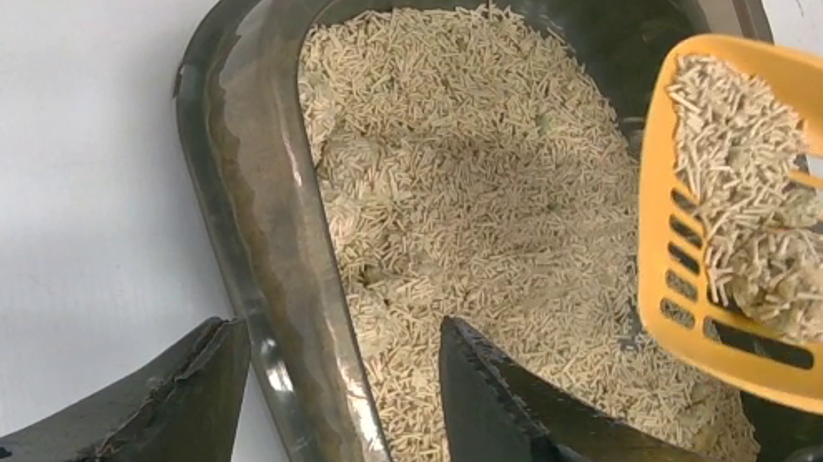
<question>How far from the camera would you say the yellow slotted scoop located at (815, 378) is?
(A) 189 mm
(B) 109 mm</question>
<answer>A</answer>
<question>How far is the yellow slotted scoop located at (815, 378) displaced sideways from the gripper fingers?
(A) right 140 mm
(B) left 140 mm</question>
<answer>A</answer>
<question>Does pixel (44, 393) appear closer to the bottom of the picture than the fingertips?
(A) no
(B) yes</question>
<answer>B</answer>
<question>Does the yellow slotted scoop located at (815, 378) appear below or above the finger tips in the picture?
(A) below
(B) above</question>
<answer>A</answer>
